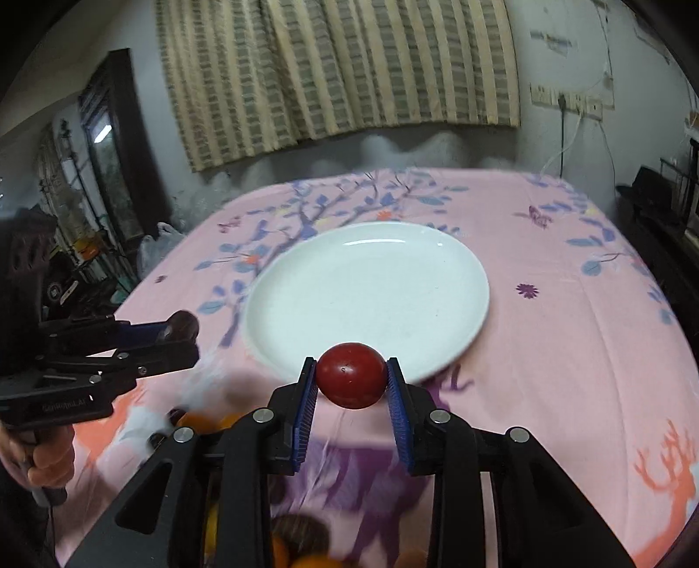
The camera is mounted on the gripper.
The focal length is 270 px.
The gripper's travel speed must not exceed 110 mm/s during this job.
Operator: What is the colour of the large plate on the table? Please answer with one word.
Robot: White
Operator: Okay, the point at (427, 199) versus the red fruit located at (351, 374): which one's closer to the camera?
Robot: the red fruit located at (351, 374)
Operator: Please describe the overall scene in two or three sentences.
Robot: A gripper holds a small, round, red item in front of an empty plate on a patterned pink tablecloth. A second gripper, held by a hand, is visible at the left, and several blurred round items lie near the bottom. A striped curtain and wall sockets can be seen in the background.
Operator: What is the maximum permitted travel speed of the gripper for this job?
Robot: The maximum permitted travel speed is 110 mm/s.
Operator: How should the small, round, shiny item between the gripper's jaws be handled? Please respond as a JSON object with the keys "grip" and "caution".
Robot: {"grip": "gentle and even pressure from both sides", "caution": "avoid squeezing hard, as the item may be crushed or slip out"}
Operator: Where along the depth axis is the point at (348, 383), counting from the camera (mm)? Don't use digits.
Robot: one hundred five millimetres
